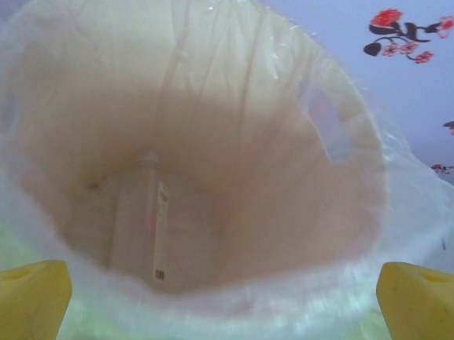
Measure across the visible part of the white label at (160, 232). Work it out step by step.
Real size ~ 13.2 cm
Edge pixels: (159, 281), (163, 183)
Apparent size = sqrt((163 - 159)**2 + (281 - 183)**2) = 98 px
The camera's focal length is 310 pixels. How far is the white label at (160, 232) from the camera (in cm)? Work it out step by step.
Depth = focal length * real size / apparent size = 310 * 13.2 / 98 = 41.8 cm
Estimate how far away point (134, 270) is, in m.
0.390
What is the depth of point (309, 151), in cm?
29.9
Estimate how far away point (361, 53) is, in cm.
40.9
